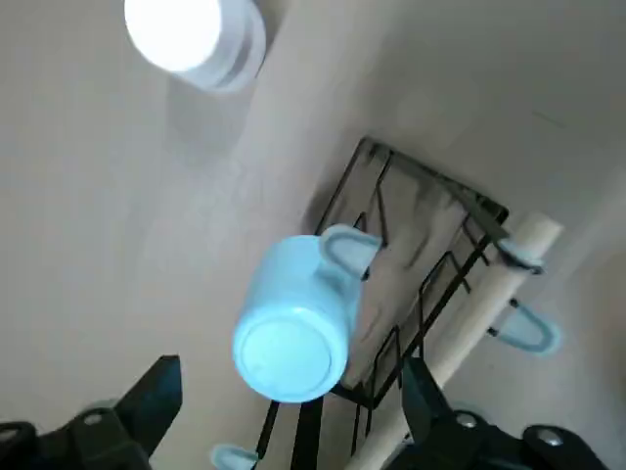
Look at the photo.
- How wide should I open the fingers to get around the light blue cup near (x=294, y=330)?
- 5.6 centimeters
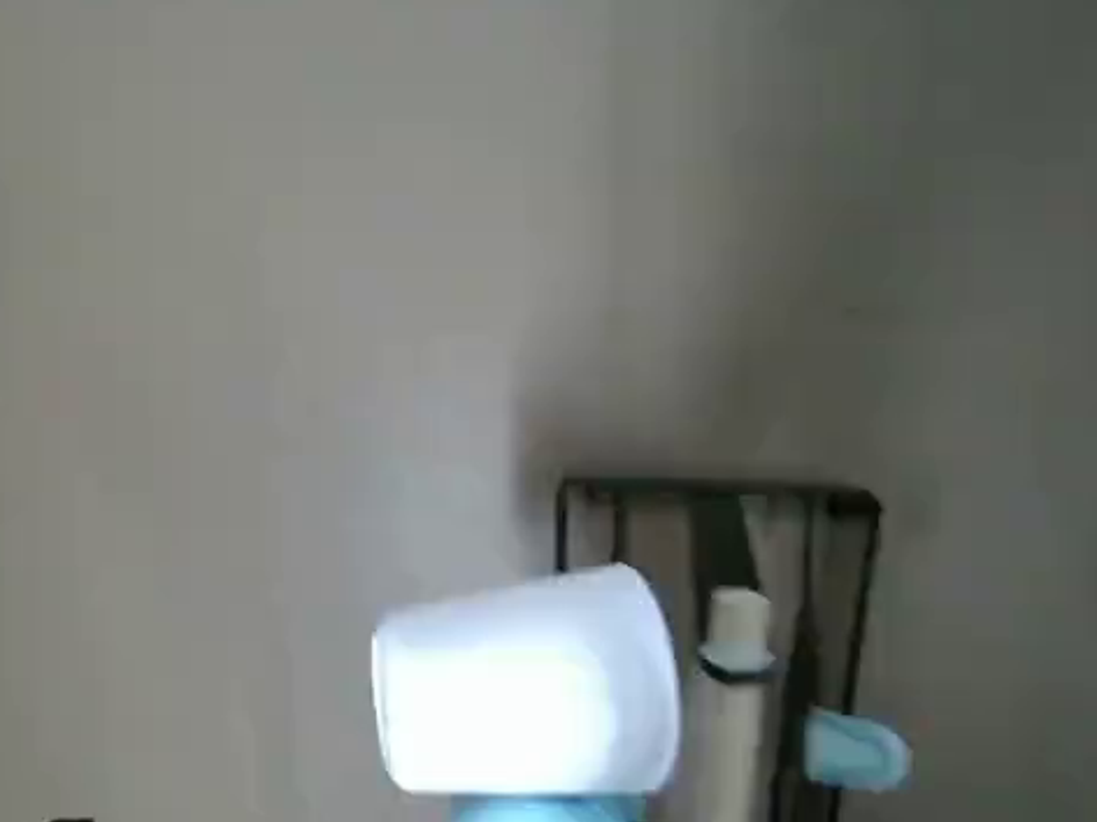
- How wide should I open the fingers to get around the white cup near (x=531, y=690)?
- 9.0 centimeters
